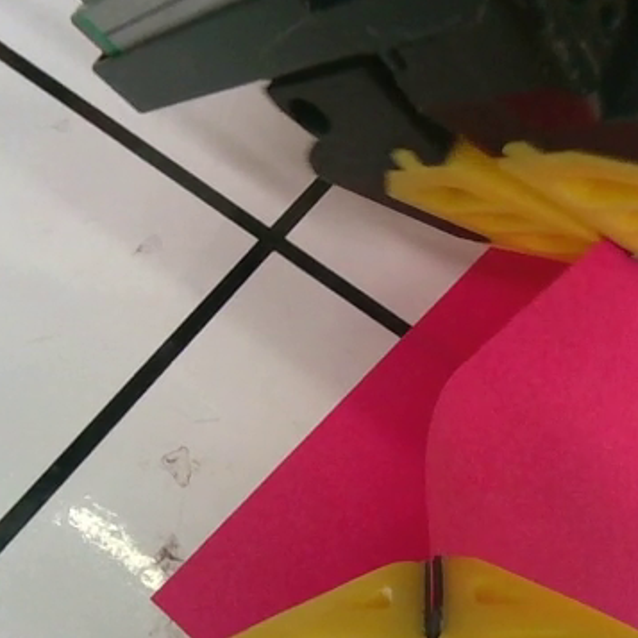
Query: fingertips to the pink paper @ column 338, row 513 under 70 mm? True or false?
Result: true
